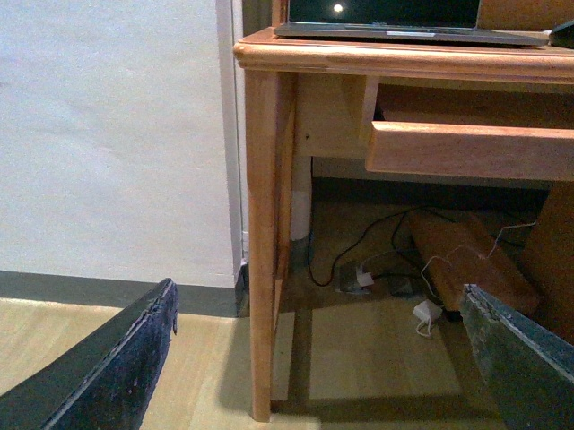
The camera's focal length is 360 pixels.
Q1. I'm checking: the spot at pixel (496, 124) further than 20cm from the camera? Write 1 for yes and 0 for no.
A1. 1

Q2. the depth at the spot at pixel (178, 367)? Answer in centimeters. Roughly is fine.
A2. Approximately 88cm.

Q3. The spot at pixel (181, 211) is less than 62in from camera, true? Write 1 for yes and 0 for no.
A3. 1

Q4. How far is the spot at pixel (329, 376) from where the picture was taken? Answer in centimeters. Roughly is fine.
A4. Approximately 87cm.

